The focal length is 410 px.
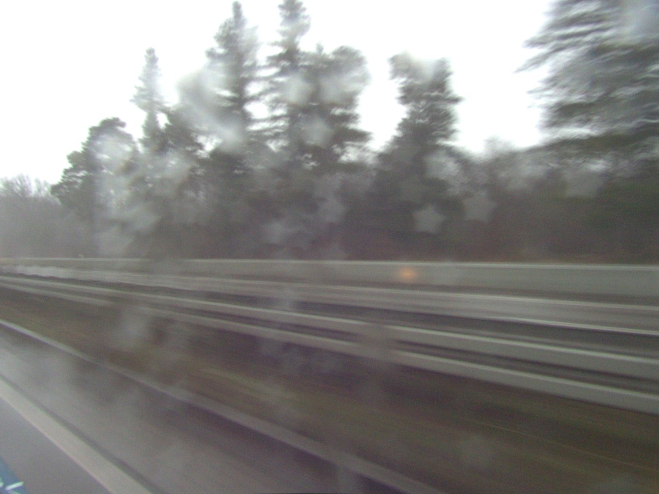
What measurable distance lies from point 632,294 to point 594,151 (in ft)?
71.1

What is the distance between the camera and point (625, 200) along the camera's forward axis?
24.4 meters

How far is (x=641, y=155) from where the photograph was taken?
83.6 feet

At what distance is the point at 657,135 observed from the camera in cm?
2174

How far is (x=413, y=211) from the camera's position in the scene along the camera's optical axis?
31.9m

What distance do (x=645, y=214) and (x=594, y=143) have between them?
6189 millimetres

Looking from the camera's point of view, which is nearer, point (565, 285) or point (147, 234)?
point (565, 285)

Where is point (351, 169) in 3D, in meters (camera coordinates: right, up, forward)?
(1.74, 5.86, 32.27)

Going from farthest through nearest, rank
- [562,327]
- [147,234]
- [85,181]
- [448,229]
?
[85,181] > [147,234] > [448,229] > [562,327]

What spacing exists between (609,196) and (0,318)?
2732 cm

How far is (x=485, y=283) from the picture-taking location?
3193 millimetres

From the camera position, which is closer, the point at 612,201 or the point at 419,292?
the point at 419,292

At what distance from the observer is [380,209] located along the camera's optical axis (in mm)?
33048

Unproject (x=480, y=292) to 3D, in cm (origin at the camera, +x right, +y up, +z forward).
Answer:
(115, -34, 320)

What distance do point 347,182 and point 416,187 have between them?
5.34m

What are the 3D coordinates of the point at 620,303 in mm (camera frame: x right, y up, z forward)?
(1846, -349, 2720)

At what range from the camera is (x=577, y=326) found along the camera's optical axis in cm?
327

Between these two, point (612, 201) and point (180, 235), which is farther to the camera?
point (180, 235)

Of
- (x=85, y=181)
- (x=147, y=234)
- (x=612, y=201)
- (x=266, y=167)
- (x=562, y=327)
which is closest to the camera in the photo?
(x=562, y=327)

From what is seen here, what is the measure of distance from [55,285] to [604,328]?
9455 mm

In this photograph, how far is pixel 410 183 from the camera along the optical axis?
32.3 metres

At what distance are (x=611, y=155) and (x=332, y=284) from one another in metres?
23.2

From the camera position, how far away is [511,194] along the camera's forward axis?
105 feet
